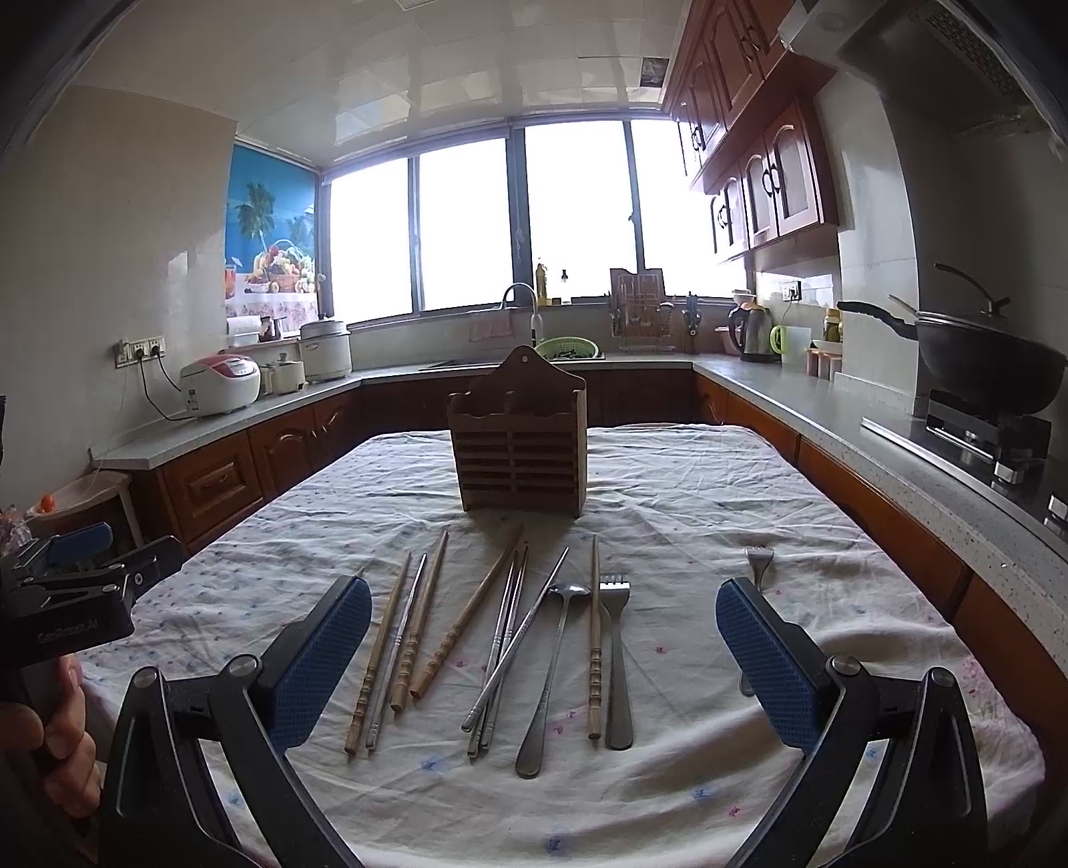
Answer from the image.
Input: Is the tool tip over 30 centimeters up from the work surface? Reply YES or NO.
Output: NO.
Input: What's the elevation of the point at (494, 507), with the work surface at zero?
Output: 0.0 centimeters.
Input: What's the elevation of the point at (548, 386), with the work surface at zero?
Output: 13.4 centimeters.
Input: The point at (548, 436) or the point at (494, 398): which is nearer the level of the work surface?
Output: The point at (548, 436).
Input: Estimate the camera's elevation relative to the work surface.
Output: 20.6 centimeters.
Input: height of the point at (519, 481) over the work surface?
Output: 3.6 centimeters.
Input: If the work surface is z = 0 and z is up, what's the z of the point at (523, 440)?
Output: 8.5 centimeters.
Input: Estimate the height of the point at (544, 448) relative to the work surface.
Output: 7.5 centimeters.
